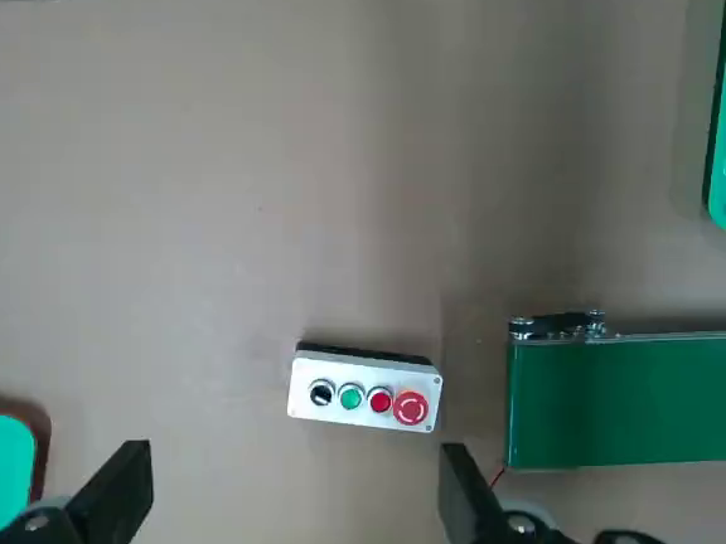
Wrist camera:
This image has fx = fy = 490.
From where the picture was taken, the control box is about 546 millimetres away.
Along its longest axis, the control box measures 168 millimetres.
